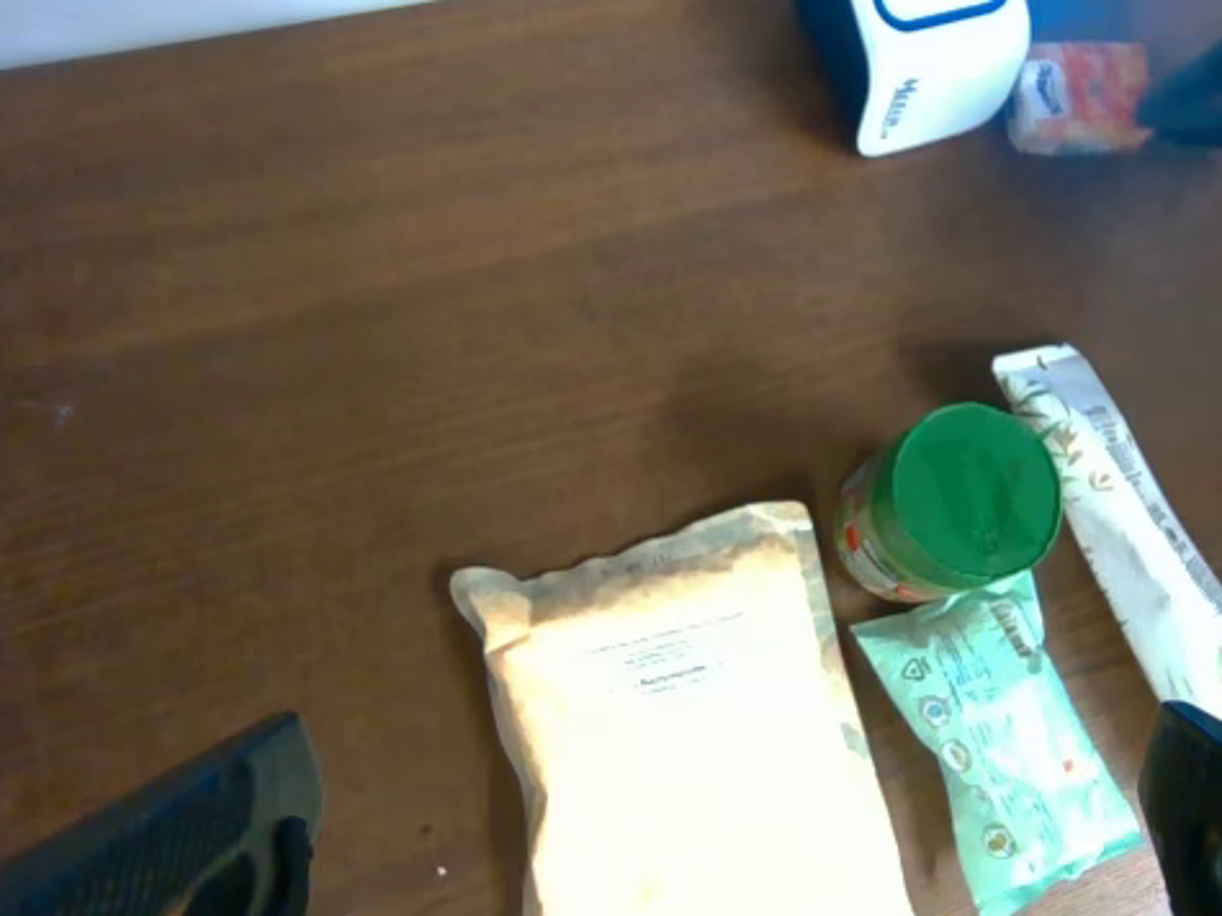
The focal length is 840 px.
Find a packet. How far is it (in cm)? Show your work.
Pixel: (672, 693)
Opposite edges: (524, 782), (855, 706)
Size in the image = sqrt((855 - 524)^2 + (782 - 706)^2) = 340 px
Physical size ≈ 13.3 cm
Distance = focal length * physical size / size in the image = 840 * 13.3 / 340 = 32.9 cm
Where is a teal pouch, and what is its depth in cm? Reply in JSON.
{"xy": [1045, 822], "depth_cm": 32.1}
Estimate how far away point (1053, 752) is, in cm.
32.8
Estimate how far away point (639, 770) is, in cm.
31.6
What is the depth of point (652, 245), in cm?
40.0
